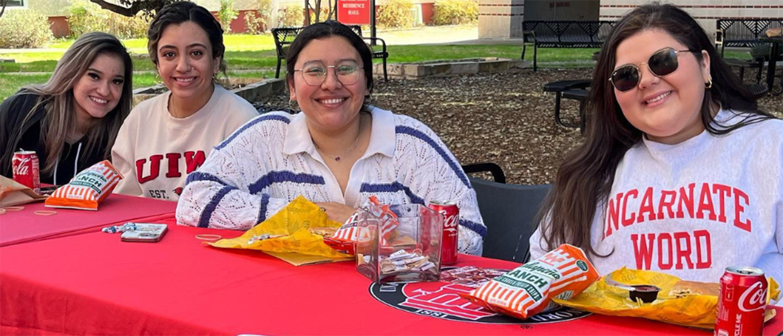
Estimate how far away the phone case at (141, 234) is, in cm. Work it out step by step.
Edges: (121, 232), (166, 232)
True size ≈ 13.6 cm
Size in the image = 166 − 121 = 45 px
Focal length ≈ 870 px
Depth = focal length × true size / size in the image = 870 × 13.6 / 45 = 262.9 cm
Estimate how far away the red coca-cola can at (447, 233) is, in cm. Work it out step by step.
Edges: (440, 201), (454, 264)
True size ≈ 17.3 cm
Size in the image = √((454 − 440)² + (264 − 201)²) = 65 px
Depth = focal length × true size / size in the image = 870 × 17.3 / 65 = 231.6 cm
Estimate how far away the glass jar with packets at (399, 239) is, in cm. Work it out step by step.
Edges: (356, 243), (441, 243)
True size ≈ 21.6 cm
Size in the image = 441 − 356 = 85 px
Depth = focal length × true size / size in the image = 870 × 21.6 / 85 = 221.1 cm
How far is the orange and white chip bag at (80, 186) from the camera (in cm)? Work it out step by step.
Edges: (45, 206), (109, 161)
True size ≈ 28.9 cm
Size in the image = √((109 − 45)² + (206 − 161)²) = 78 px
Depth = focal length × true size / size in the image = 870 × 28.9 / 78 = 322.3 cm
